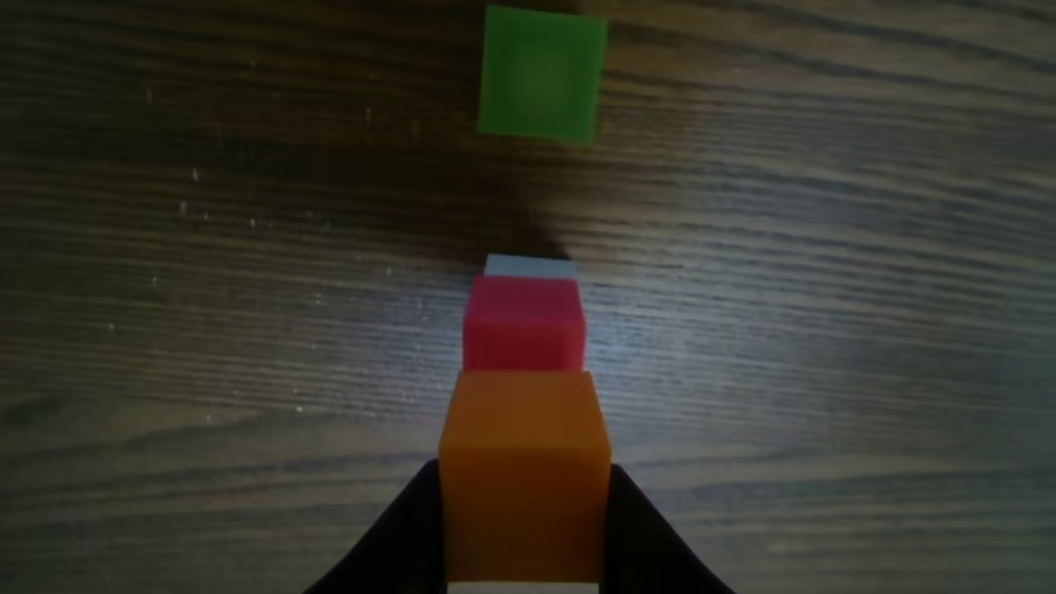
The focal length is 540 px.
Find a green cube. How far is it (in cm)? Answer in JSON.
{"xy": [542, 73], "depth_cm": 11.5}
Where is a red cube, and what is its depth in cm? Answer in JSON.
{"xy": [523, 324], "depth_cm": 11.3}
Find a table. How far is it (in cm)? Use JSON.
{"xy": [200, 248], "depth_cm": 15.9}
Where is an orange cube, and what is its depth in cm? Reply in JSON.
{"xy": [527, 454], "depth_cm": 8.1}
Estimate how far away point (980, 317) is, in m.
0.162
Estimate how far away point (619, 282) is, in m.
0.160
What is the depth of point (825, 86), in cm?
13.9
